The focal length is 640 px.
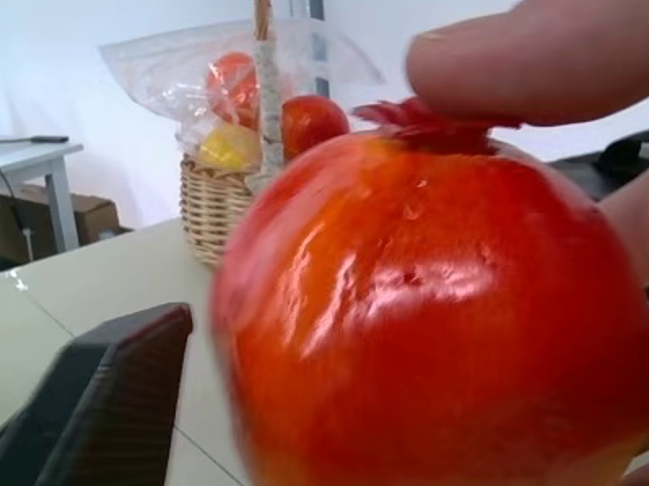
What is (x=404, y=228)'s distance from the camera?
8.5 cm

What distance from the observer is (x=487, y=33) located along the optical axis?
0.095 m

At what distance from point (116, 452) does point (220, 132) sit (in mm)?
518

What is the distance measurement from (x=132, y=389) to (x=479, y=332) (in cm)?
4.3

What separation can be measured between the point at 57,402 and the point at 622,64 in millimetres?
82

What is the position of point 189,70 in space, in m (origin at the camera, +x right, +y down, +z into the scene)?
(-0.119, -0.151, 0.573)

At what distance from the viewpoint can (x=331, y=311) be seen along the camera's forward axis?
0.081 m

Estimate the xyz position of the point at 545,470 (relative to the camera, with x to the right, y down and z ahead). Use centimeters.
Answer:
(2.9, 2.9, 8.1)

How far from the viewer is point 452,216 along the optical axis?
85mm

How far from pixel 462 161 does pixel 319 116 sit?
1.652 feet

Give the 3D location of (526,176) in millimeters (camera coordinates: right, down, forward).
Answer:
(28, -9, 91)

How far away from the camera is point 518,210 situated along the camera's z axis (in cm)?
8.5

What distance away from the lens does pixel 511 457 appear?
7.9 centimetres

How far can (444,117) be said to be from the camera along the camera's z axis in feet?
0.335

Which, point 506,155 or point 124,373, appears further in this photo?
point 506,155

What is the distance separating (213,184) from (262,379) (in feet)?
1.658

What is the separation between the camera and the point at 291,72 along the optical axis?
62.5 cm

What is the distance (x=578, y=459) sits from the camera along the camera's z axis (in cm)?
8.2

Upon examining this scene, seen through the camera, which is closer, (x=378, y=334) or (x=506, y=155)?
(x=378, y=334)
